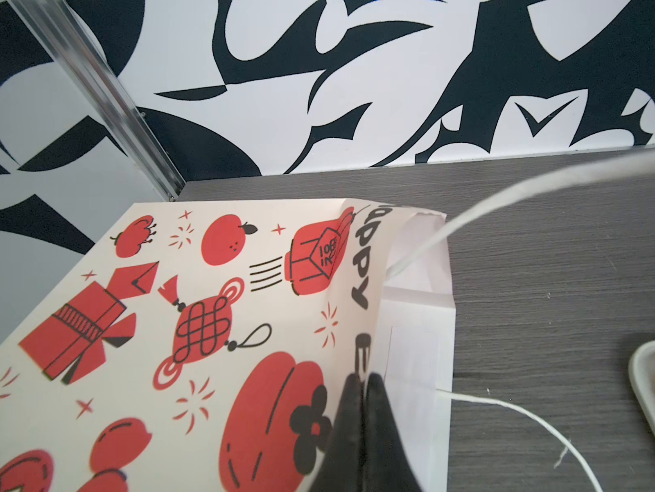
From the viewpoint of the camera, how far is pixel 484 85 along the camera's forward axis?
0.344m

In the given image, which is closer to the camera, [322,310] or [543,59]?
[322,310]

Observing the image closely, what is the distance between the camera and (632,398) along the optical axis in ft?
0.615

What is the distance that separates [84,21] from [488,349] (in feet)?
1.844

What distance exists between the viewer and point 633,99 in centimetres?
32.8

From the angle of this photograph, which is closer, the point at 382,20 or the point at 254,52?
the point at 382,20

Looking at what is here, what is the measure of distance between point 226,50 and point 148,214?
0.815 feet

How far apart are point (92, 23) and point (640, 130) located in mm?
761

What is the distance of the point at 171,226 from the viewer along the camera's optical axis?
8.46 inches

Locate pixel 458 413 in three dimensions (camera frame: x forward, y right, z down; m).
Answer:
(0.211, 0.105, 0.124)

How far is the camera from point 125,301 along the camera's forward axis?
18.8 cm

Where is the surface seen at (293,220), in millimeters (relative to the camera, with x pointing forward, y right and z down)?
(191, -21, -17)

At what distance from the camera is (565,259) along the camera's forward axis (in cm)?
26.5

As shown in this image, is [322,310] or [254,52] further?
[254,52]

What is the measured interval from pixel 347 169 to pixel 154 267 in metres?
0.330

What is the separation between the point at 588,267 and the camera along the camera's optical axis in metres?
0.255

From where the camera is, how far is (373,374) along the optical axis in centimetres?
9.1
